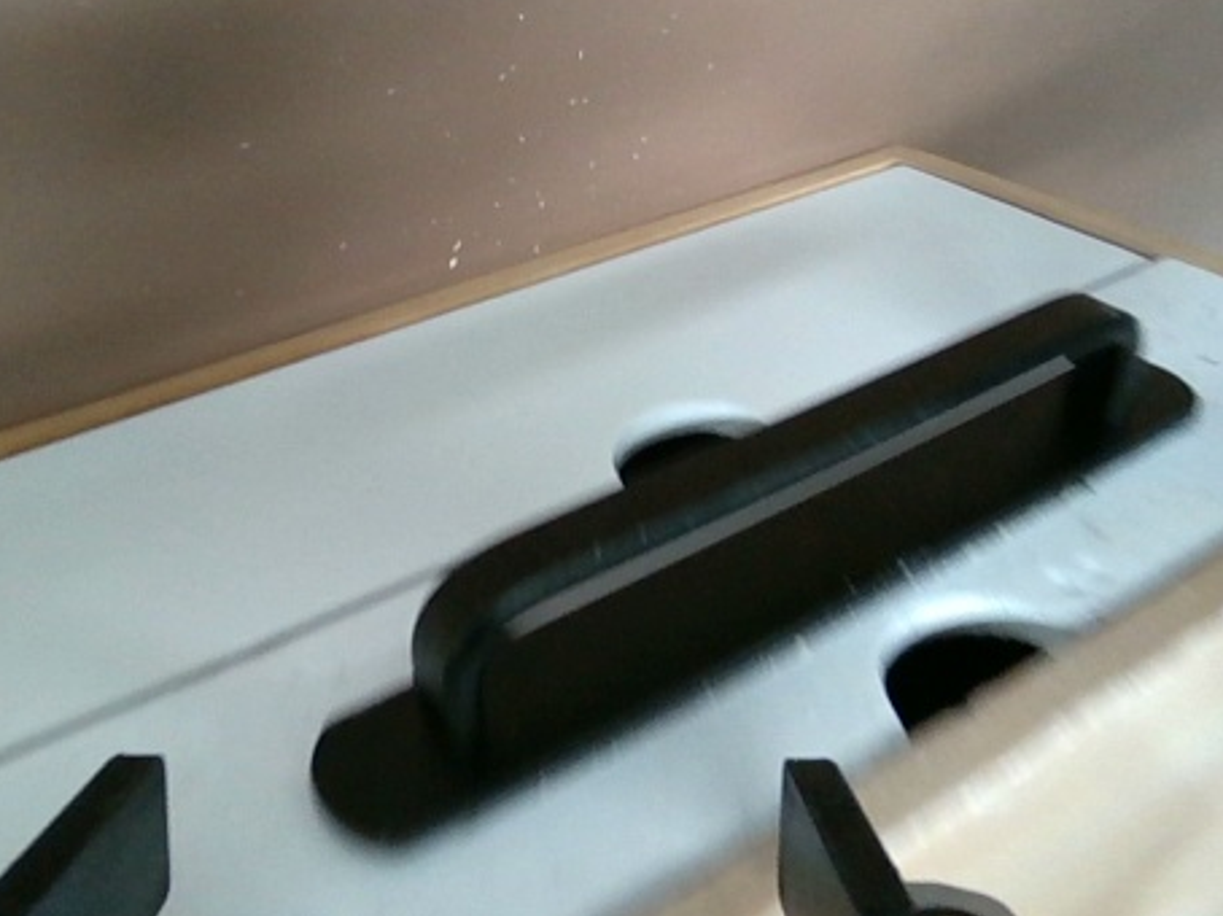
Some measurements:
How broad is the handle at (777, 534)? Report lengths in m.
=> Close to 0.040 meters.
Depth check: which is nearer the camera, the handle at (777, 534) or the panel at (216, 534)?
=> I'd say the handle.
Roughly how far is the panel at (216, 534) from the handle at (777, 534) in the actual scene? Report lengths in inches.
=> 5.0 inches or so.
